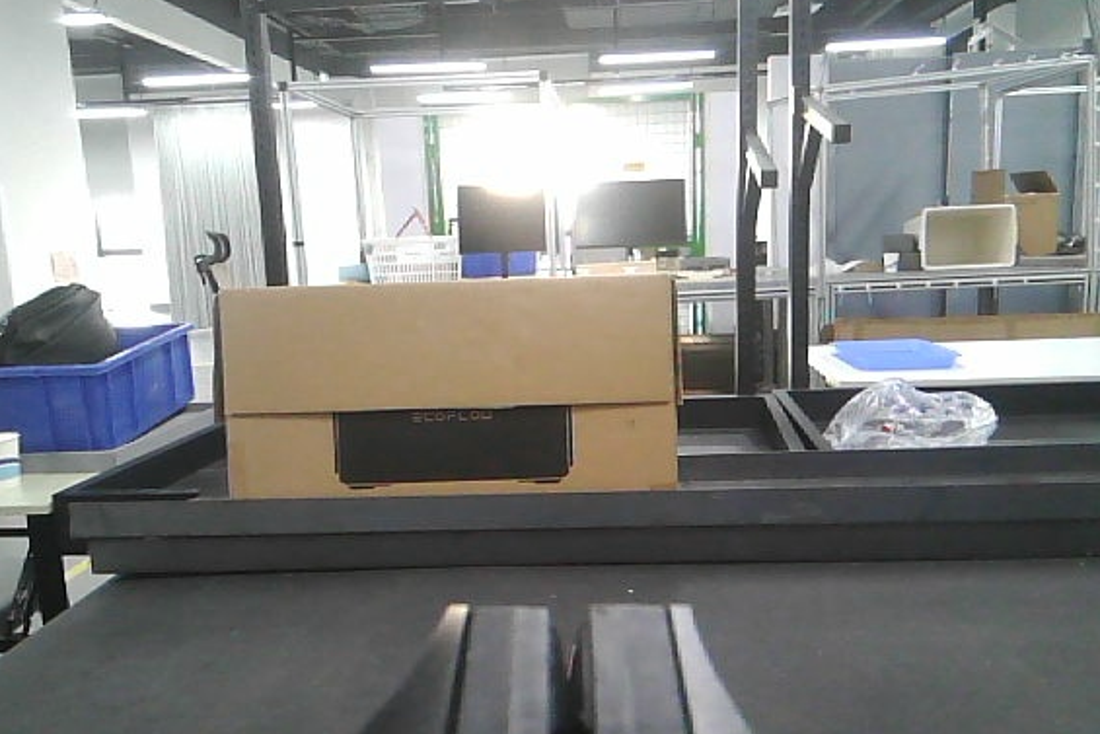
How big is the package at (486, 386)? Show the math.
Real size ≈ 46.6 cm
Endpoints: (225, 394), (678, 381)
Apparent size = √((678 − 225)² + (394 − 381)²) = 453 px
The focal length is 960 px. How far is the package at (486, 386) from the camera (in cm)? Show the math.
Depth = focal length × real size ÷ apparent size = 960 × 46.6 ÷ 453 = 98.8 cm
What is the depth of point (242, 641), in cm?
85.4
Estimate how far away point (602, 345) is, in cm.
97.3
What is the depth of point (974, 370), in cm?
222.2
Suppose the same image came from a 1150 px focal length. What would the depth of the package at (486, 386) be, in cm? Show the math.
Depth = focal length × real size ÷ apparent size = 1150 × 46.6 ÷ 453 = 118.3 cm
